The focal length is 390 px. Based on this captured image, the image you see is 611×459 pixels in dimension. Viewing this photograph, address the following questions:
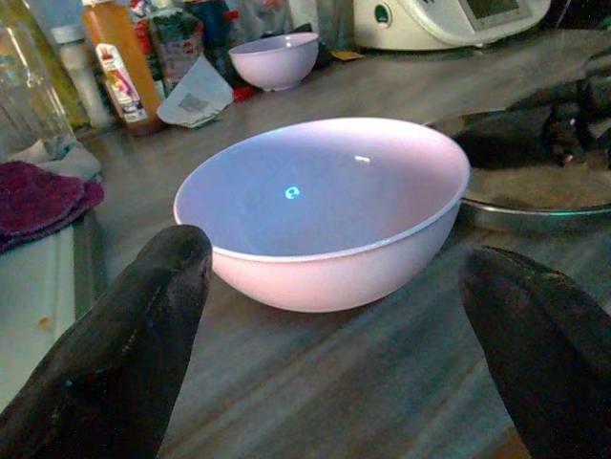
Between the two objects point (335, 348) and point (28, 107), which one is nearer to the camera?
point (335, 348)

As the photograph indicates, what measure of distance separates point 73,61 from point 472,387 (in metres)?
0.59

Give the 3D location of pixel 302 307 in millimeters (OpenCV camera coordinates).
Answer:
(-3, 33, 163)

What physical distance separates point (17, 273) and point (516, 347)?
27.0 cm

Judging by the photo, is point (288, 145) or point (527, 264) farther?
point (288, 145)

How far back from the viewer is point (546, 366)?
0.223 feet

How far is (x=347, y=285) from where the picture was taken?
0.15 meters

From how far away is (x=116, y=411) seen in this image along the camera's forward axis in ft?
0.19

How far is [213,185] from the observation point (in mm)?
217

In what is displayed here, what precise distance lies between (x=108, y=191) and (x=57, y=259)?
0.483ft

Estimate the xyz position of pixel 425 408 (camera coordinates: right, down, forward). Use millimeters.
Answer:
(44, 68, 146)

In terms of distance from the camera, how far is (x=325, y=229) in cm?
23.6

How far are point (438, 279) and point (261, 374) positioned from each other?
10.1 centimetres

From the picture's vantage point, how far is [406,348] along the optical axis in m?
0.17

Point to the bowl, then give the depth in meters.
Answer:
(325, 205), 0.246 meters

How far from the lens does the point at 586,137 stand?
0.860 ft

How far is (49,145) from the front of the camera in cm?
39.8

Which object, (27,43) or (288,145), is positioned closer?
(288,145)
